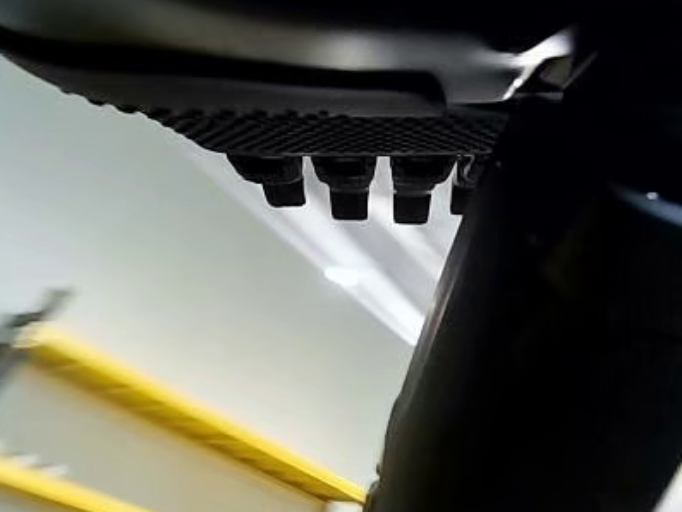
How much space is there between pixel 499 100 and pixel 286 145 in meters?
0.036

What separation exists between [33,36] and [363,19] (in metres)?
0.034

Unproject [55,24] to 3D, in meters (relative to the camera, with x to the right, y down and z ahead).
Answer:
(-0.029, -0.023, 0.056)

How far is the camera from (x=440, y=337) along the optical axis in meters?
0.073

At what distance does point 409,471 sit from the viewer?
7.9 centimetres

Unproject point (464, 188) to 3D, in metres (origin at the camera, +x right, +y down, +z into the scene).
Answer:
(0.029, -0.016, 0.120)

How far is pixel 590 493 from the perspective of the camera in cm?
6.5

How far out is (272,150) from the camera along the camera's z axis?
8.6cm

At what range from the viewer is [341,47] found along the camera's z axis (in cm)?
5.6

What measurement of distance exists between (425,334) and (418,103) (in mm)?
37

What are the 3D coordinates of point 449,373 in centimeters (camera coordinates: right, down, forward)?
(1.5, 1.6, 7.1)

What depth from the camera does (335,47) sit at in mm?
56

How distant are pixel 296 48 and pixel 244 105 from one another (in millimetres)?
11

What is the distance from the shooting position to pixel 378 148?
8.2cm

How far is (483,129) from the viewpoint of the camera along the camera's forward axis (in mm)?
69

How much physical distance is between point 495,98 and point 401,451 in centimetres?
5.5

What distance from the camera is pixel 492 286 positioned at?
6.4 centimetres
